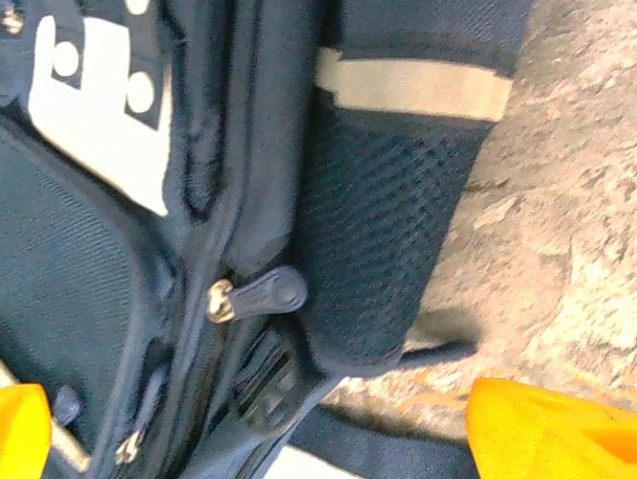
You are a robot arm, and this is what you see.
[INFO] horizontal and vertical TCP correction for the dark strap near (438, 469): Right: 6.4 cm, down: 7.5 cm.
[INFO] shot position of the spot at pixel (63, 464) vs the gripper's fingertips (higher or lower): Lower.
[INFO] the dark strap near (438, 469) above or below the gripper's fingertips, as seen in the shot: Below.
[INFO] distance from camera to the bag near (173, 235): 17.6 cm.
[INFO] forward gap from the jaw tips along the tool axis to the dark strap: 4.2 cm.
